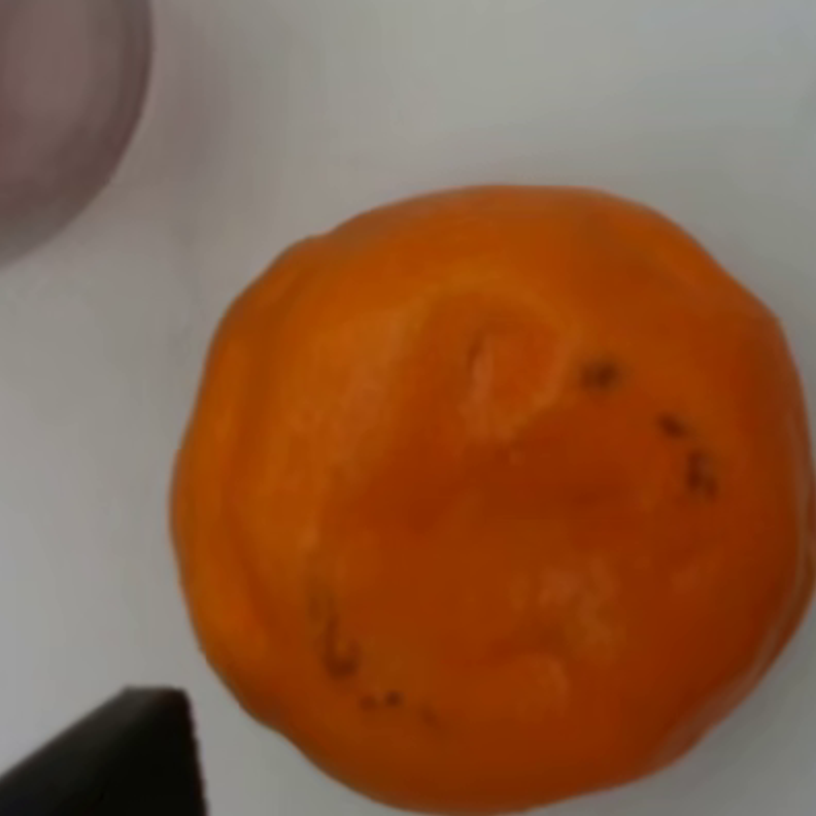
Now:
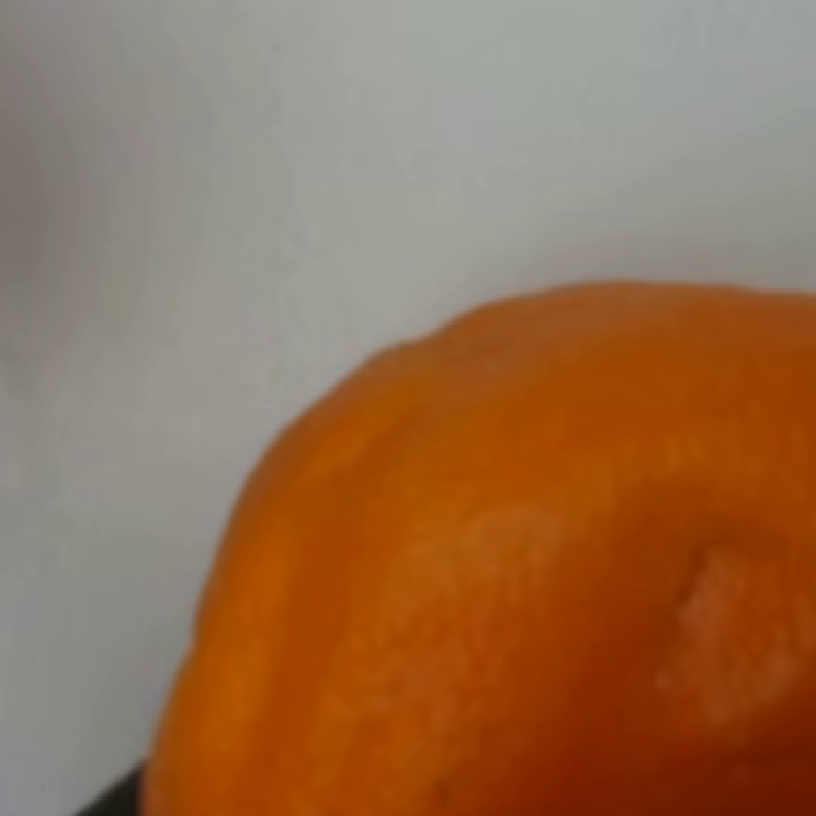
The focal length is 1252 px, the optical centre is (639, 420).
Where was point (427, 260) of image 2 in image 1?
[440, 142]
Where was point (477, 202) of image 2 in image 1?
[474, 100]
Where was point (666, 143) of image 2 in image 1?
[605, 55]
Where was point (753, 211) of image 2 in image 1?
[667, 103]
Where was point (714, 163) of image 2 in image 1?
[638, 70]
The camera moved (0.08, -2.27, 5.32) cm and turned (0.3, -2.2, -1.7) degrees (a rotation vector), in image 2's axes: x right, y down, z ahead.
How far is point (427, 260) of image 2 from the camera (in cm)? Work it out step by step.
Same point in image 1: (440, 142)
Lens distortion: small
With the camera's turn undone = (440, 142) rotated by (-0.3, 2.2, 1.7) degrees = (497, 145)
Disparity in y = 145 - 260 = -115 px
Pixels from centre = 145 - 420 = -275 px
Depth = (focal length * move down - pixels from centre * move ahead) / disparity = (1252 * (-2.27) - (-275) * 5.32) / (-115) = (-2842.04 - (-1463)) / (-115) = -1379.04 / (-115) = 12.0 cm
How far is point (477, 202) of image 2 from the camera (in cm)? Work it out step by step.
Same point in image 1: (474, 100)
Lens distortion: small
With the camera's turn undone = (474, 100) rotated by (-0.3, 2.2, 1.7) degrees = (532, 104)
Disparity in y = 104 - 202 = -98 px
Pixels from centre = 104 - 420 = -316 px
Depth = (focal length * move down - pixels from centre * move ahead) / disparity = (1252 * (-2.27) - (-316) * 5.32) / (-98) = (-2842.04 - (-1681.12)) / (-98) = -1160.92 / (-98) = 11.8 cm
